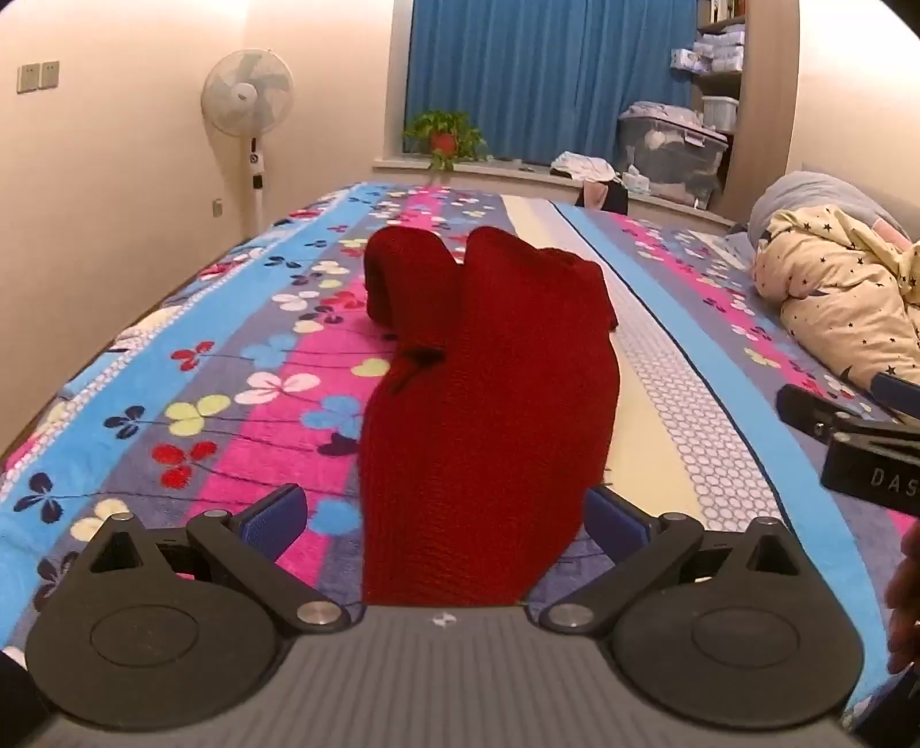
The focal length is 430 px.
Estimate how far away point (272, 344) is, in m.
0.482
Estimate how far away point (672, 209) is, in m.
1.901
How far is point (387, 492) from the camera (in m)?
0.302
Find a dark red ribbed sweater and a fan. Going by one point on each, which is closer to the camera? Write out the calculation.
Dark red ribbed sweater: pixel (487, 430), depth ≈ 31.5 cm
Fan: pixel (247, 94), depth ≈ 140.0 cm
Depths: 31.5 < 140.0
Closer to the camera: dark red ribbed sweater
